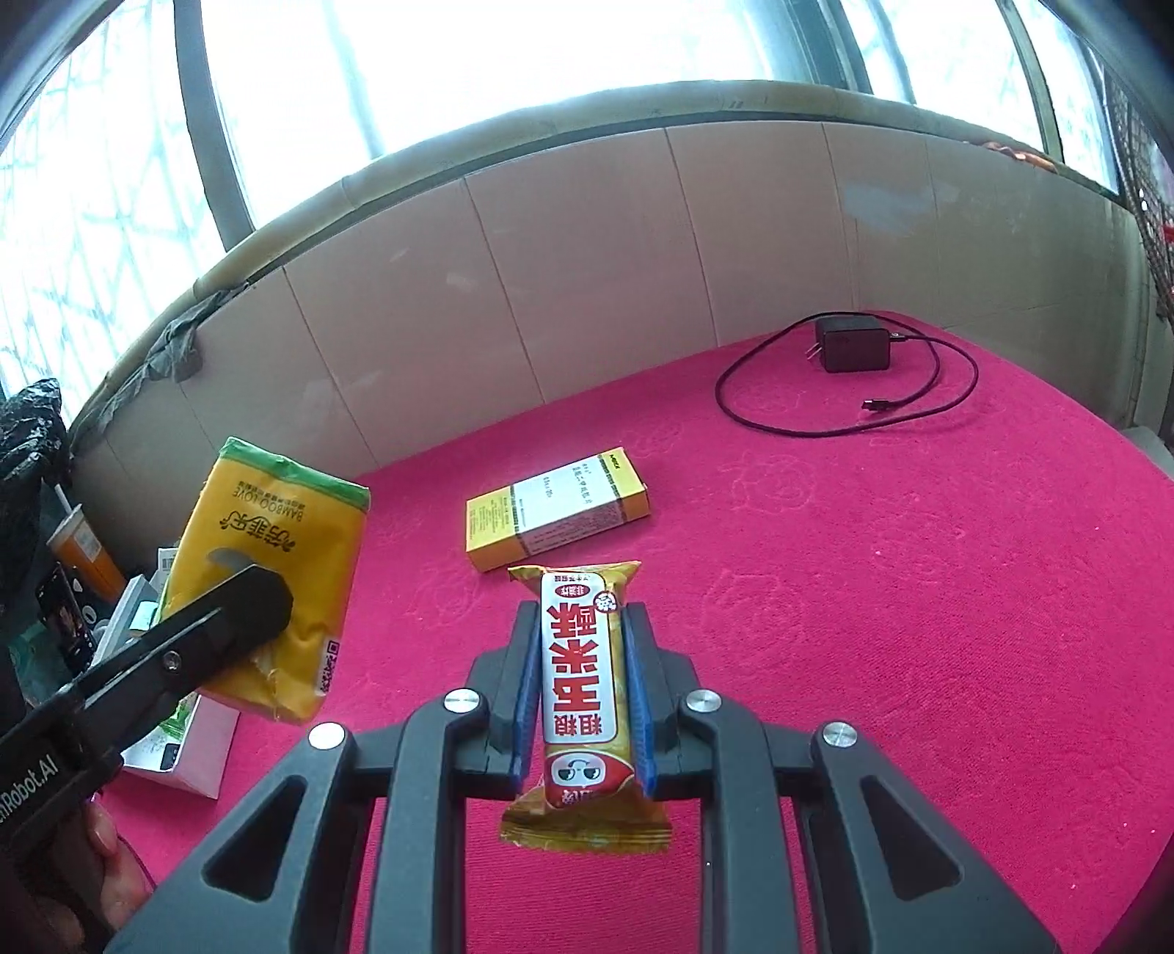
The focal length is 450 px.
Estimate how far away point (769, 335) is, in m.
0.45
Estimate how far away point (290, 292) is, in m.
0.35
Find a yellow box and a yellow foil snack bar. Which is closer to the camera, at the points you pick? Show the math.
Yellow box: pixel (593, 494), depth: about 28.0 cm
Yellow foil snack bar: pixel (588, 803), depth: about 7.8 cm
Comparison: 7.8 < 28.0
Closer to the camera: yellow foil snack bar
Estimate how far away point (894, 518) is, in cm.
21.5
